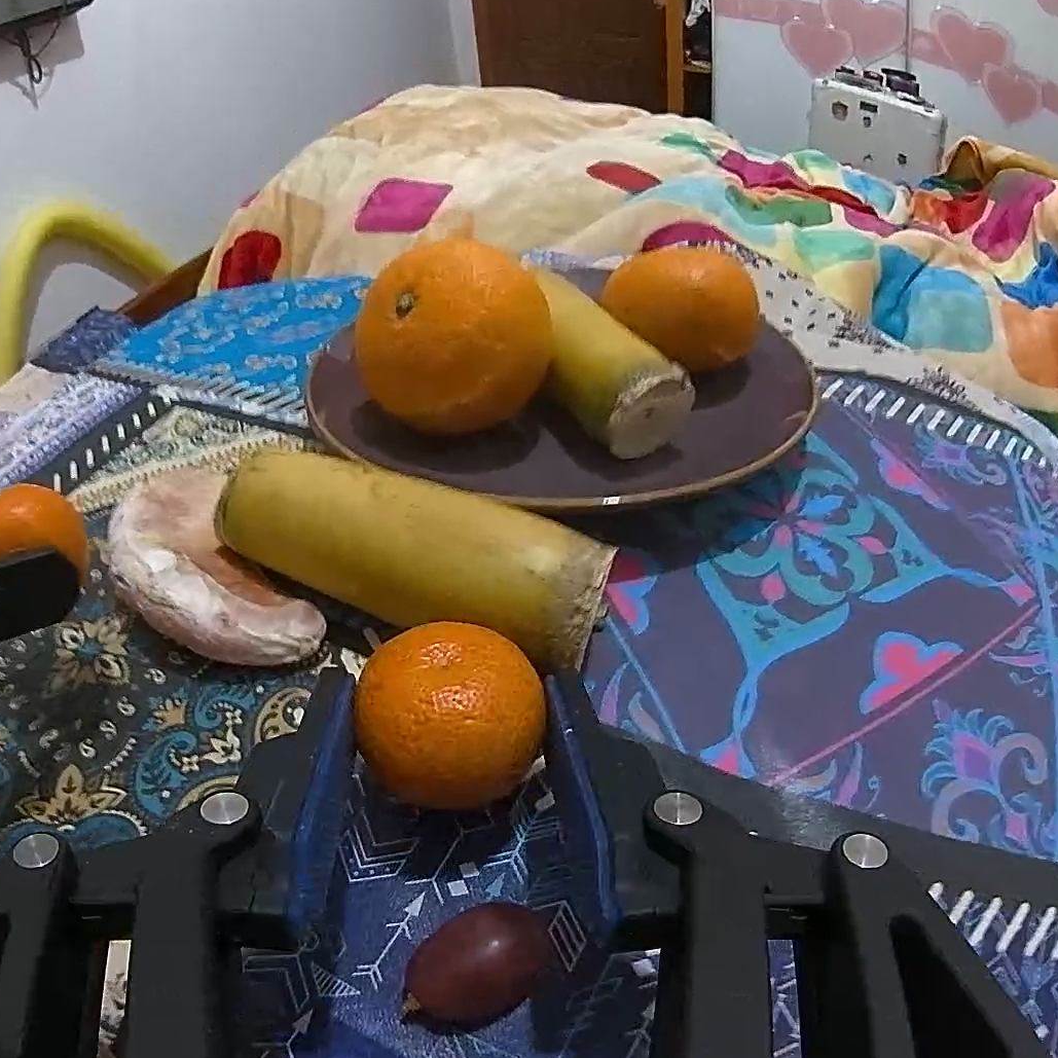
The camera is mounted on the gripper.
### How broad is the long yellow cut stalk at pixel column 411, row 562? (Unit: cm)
About 3.5 cm

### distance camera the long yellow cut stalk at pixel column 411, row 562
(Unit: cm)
About 14.4 cm

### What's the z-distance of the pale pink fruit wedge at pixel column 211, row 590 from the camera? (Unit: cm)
About 15.9 cm

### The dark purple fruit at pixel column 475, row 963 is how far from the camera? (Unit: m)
About 0.089 m

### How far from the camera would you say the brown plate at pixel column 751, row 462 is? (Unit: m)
About 0.167 m

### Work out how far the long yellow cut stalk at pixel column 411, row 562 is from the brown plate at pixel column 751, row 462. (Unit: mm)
About 101 mm

